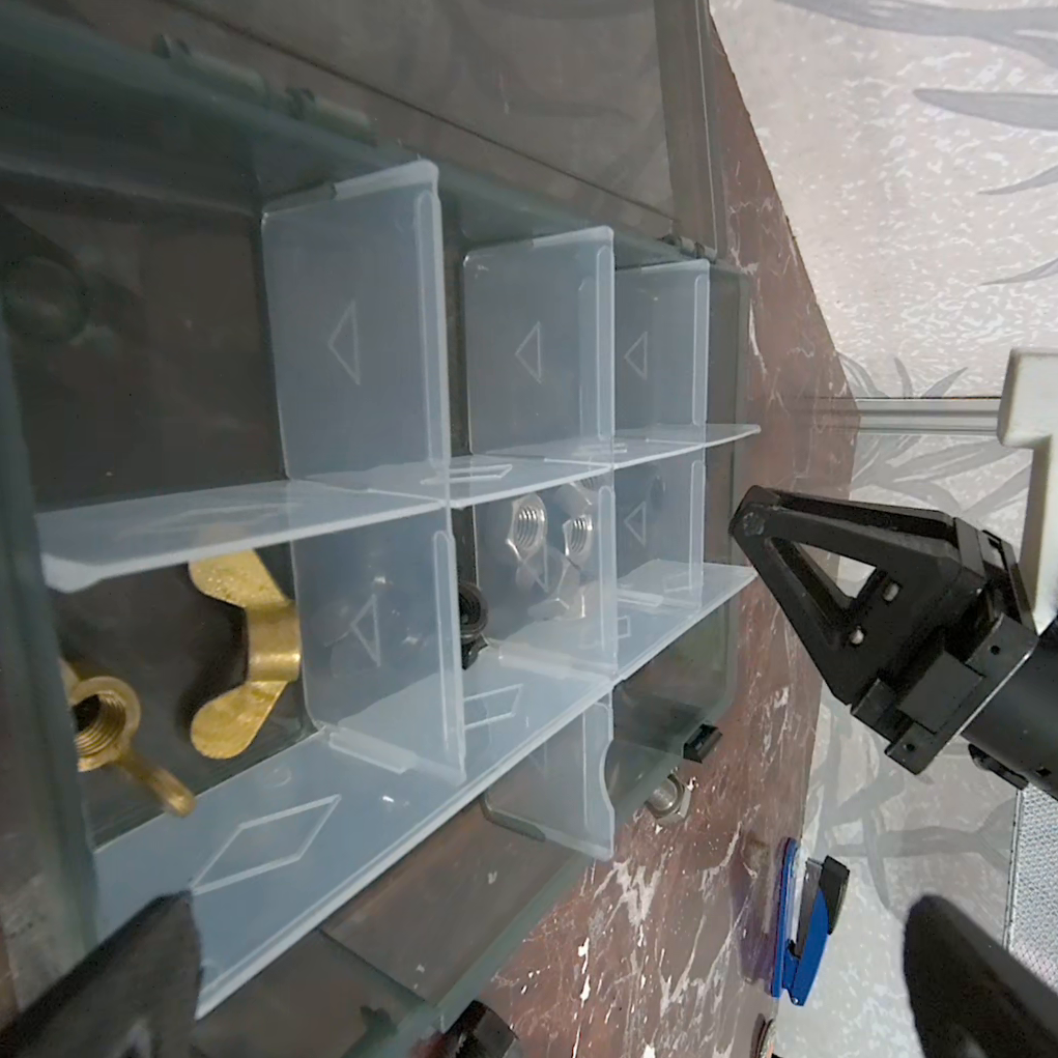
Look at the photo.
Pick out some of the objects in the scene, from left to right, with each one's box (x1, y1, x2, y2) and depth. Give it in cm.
1. brass wing nut: [60, 662, 196, 817]; 13.7 cm
2. brass wing nut: [189, 551, 302, 760]; 16.2 cm
3. silver metal nut: [506, 493, 548, 565]; 23.2 cm
4. blue tool: [769, 838, 850, 1005]; 71.1 cm

